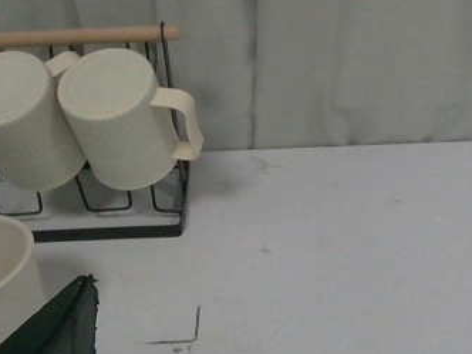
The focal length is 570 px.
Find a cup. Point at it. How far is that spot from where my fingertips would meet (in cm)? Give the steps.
Where the fingertips would meet: pixel (303, 279), depth ≈ 10.0 cm
Cup: pixel (4, 95), depth ≈ 41.7 cm
Ahead = object depth − fingertip depth = 41.7 − 10.0 = 31.7 cm
Right of the fingertips ≈ -19.6 cm
Down from the fingertips ≈ -6.4 cm
Straight-line distance = √(ahead² + right² + down²) = √(31.7² + (-19.6)² + (-6.4)²) = 37.8 cm
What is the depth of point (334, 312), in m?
0.43
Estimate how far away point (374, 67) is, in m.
0.57
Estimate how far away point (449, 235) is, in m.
0.51
